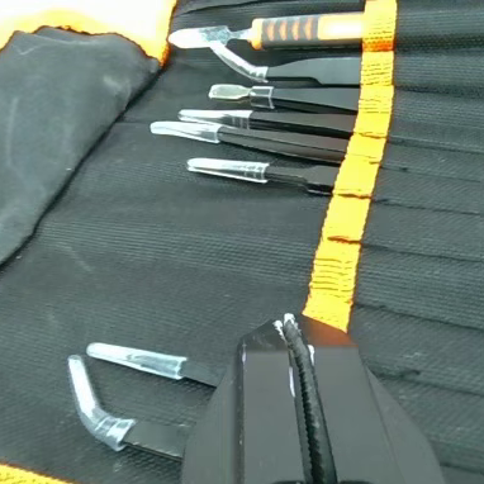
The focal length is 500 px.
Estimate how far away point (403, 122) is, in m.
0.15
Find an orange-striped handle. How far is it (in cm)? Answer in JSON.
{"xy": [342, 28], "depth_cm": 16.8}
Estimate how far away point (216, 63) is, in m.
0.19
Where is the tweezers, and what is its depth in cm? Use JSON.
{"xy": [289, 145], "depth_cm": 15.4}
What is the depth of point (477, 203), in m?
0.13
